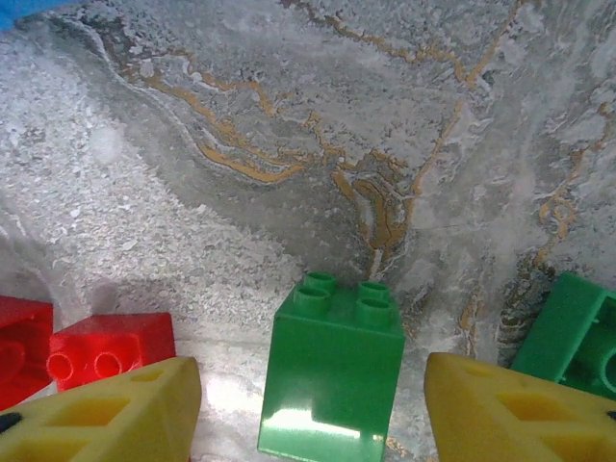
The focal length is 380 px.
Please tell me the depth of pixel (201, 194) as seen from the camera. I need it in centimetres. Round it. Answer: 12cm.
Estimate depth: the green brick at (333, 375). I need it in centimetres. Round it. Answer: 9cm.
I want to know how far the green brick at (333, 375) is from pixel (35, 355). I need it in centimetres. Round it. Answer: 12cm.
